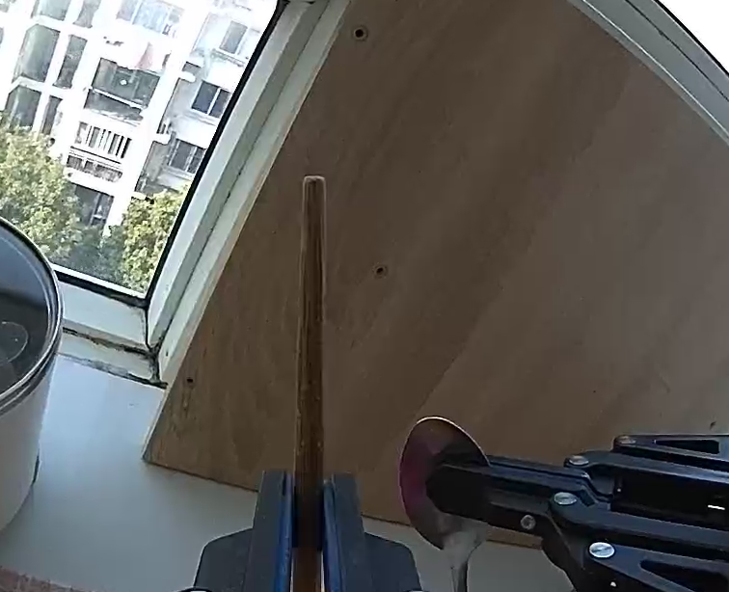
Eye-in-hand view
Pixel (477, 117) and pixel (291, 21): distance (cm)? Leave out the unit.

13.2

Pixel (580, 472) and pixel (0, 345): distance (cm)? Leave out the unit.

25.1

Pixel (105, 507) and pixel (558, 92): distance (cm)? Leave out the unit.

40.0

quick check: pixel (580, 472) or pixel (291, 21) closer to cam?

pixel (580, 472)

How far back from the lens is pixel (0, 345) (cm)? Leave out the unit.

24.0

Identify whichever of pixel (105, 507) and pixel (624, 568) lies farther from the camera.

pixel (105, 507)

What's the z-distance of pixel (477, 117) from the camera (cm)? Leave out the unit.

33.4

